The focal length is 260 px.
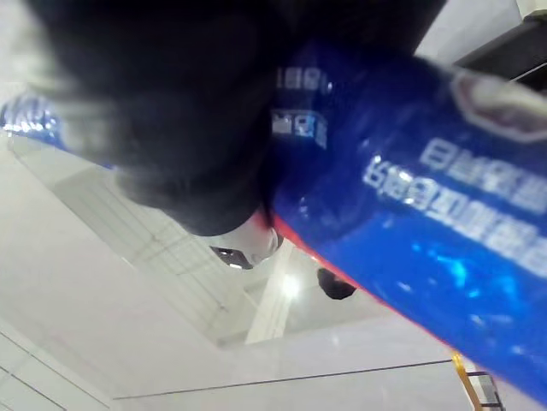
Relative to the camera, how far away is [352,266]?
0.262 ft

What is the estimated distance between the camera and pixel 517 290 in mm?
54

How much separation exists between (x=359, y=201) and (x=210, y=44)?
0.052m

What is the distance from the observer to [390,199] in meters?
0.066

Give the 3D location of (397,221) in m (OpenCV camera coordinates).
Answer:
(0.034, 0.002, 0.066)

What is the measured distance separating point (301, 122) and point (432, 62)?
34mm

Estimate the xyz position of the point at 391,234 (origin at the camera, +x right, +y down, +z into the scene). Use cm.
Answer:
(3.3, 0.5, 6.8)

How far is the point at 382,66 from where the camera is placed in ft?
0.206

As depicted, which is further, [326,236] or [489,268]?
[326,236]

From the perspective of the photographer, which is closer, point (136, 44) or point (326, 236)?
point (136, 44)

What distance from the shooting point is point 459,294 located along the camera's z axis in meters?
0.061

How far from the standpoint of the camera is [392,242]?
6.8 centimetres

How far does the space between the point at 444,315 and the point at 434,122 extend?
1.89 inches

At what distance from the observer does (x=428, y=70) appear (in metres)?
0.061

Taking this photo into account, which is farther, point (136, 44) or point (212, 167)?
point (212, 167)

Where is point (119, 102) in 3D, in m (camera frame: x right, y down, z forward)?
(-0.028, -0.021, 0.049)

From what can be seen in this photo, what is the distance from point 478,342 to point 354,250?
0.036m

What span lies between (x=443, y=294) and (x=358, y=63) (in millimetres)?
61

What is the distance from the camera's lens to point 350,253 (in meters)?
0.079

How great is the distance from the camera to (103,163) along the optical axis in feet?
0.202
